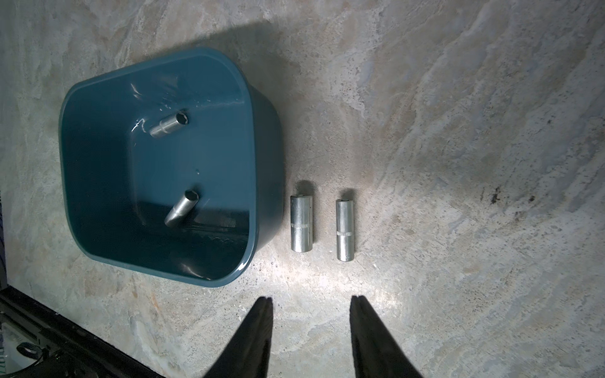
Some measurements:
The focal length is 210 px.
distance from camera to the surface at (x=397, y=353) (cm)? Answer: 6.5 centimeters
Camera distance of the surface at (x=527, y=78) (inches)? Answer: 5.3 inches
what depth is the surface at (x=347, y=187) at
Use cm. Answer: 18.1 centimeters
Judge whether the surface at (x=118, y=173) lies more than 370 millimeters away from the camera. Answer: no
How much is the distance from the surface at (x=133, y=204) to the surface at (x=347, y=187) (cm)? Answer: 27.3 centimeters
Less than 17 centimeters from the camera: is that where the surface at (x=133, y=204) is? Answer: no
